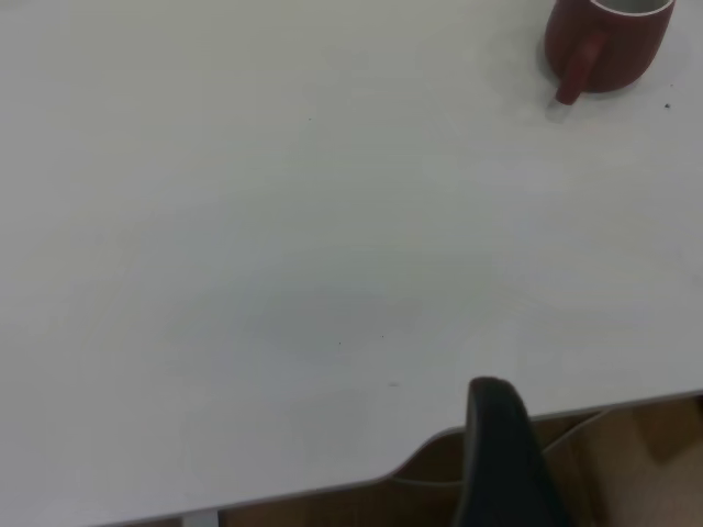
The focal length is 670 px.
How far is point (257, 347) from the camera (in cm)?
48.2
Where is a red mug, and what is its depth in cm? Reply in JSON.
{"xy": [607, 44], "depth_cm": 51.2}
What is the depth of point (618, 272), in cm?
50.3
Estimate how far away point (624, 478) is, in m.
1.25
